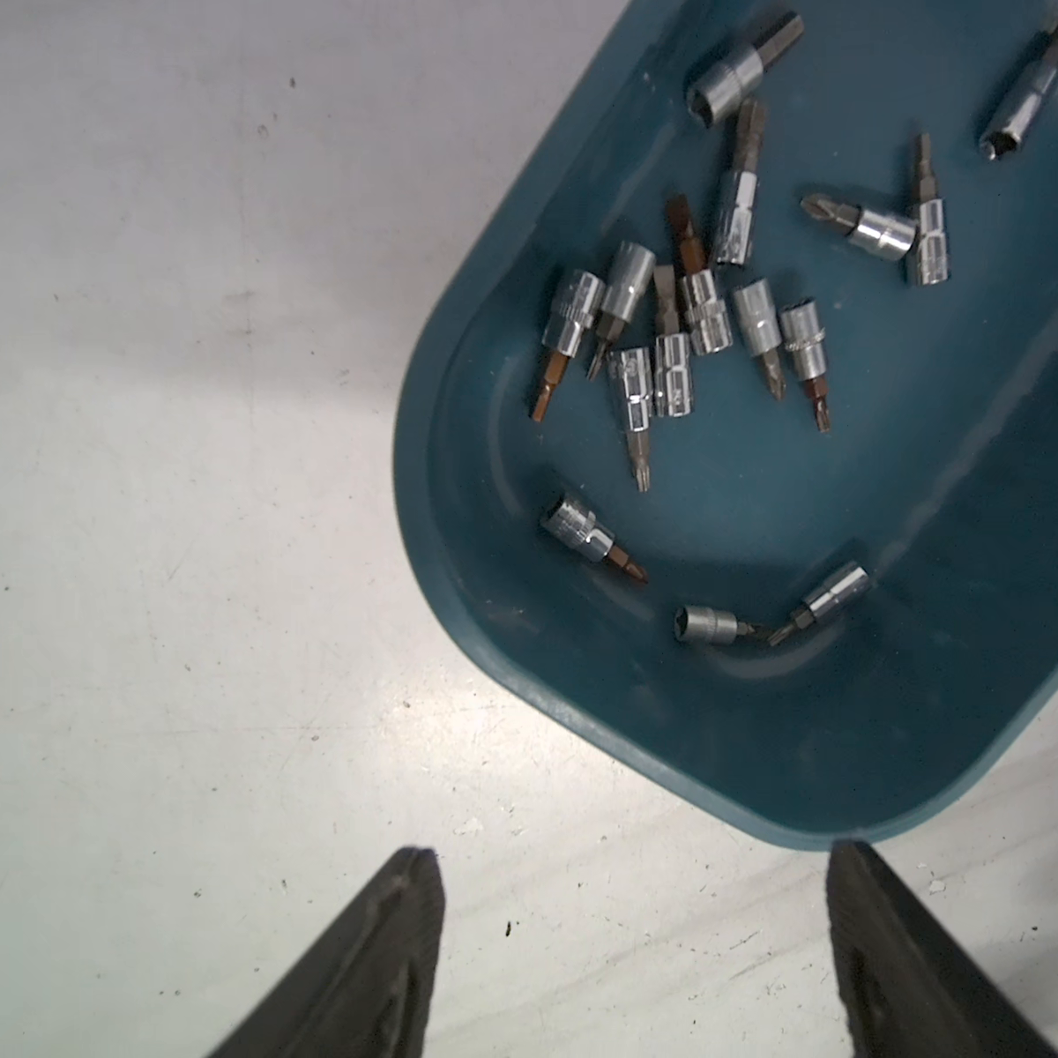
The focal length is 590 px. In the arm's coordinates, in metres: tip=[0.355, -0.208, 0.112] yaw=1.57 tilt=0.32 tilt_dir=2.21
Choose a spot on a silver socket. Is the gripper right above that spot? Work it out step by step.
Silver socket: at (578, 295)
Spot straight below the gripper: (567, 742)
Error right in the picture ~ 0.015 m
Error up in the picture ~ 0.087 m
Picture right, in the arm's axes = (cos(yaw), sin(yaw)) = (cos(1.57), sin(1.57)) = (0.001, 1.000)
Picture up, in the arm's axes = (-sin(yaw), cos(yaw)) = (-1.000, 0.001)
Move = error right * picture right + error up * picture up = 0.015 * (0.001, 1.000) + 0.087 * (-1.000, 0.001) = (-0.087, 0.015) m
Goal = tip + move = (0.355, -0.208) + (-0.087, 0.015) = (0.268, -0.193) m
Length of the move = sqrt((-0.087)**2 + 0.015**2) = 0.088 m
Lined up (within 0.02 m)? 0.088 >= 0.02, so no
